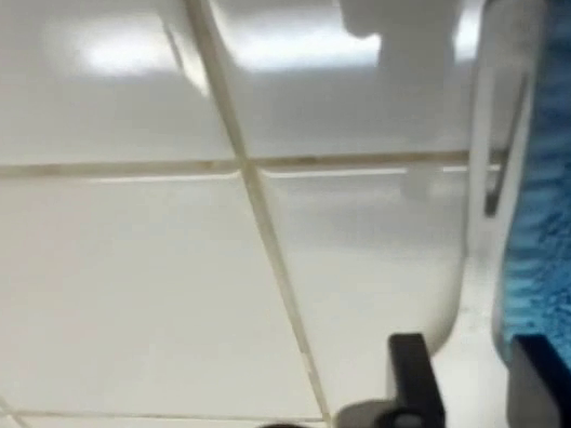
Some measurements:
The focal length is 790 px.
1. Which is closer to the camera if you compare pixel (366,214) and pixel (134,387)?
pixel (366,214)
2. Could you estimate how far pixel (435,419) is from the camera? Roughly is fine.
12 centimeters
3. Which is closer to where the photo was taken from, pixel (379,254) or pixel (462,50)?
pixel (462,50)
4. In this photo, does pixel (461,149) lie less than 7.7 centimeters from the point the shot was taken from? Reply YES or NO.
NO
